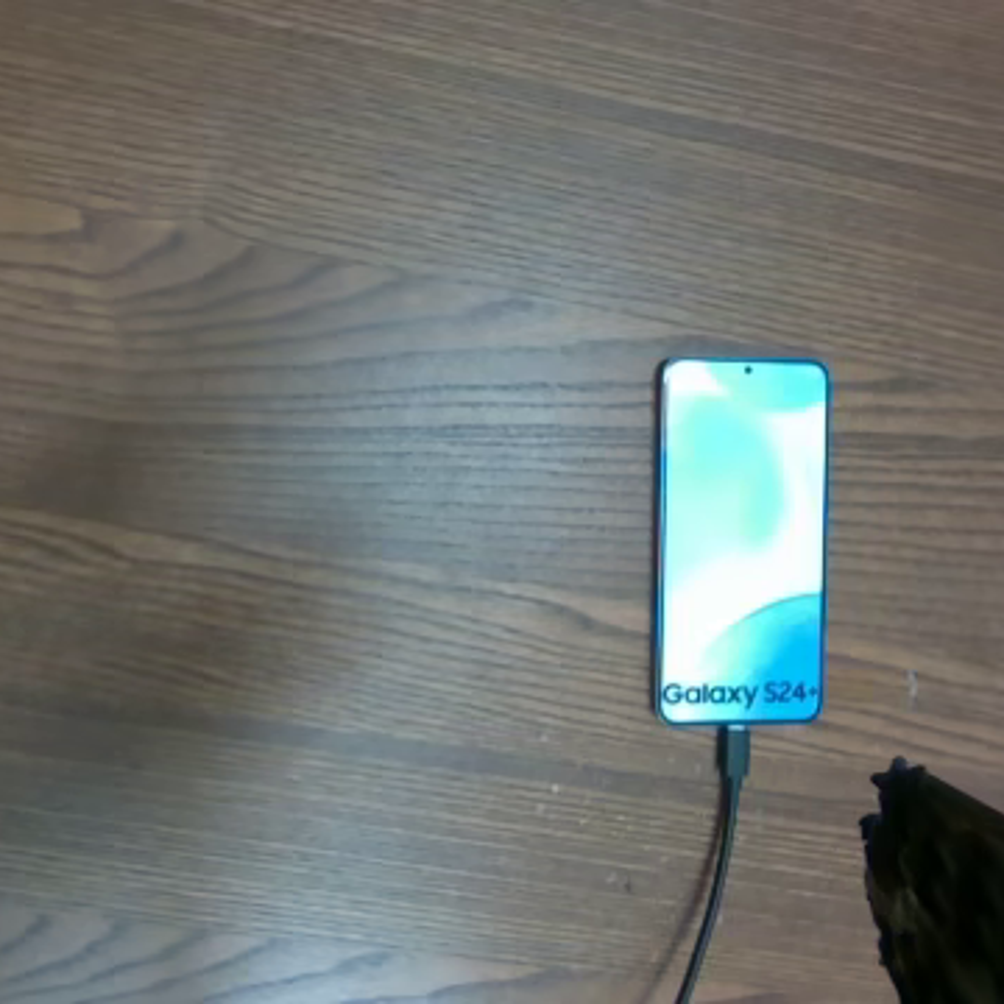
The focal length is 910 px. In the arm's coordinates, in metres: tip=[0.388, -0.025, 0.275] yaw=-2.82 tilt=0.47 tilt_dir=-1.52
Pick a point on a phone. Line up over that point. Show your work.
Phone: pixel (746, 405)
Where the gripper would land: (290, 579)
Offset right in the picture ≈ 0.191 m
Offset up in the picture ≈ 0.074 m
Picture right, in the arm's axes = (cos(yaw), sin(yaw)) = (cos(-2.82), sin(-2.82)) = (-0.949, -0.316)
Picture up, in the arm's axes = (-sin(yaw), cos(yaw)) = (0.316, -0.949)
Move = offset right × picture right + offset up × picture up = 0.191 × (-0.949, -0.316) + 0.074 × (0.316, -0.949) = (-0.158, -0.131) m
Target = tip + move = (0.388, -0.025) + (-0.158, -0.131) = (0.230, -0.156) m
Length of the move = √((-0.158)² + (-0.131)²) = 0.205 m
Lined up before moving (within 0.02 m)? 0.205 ≥ 0.02, so no
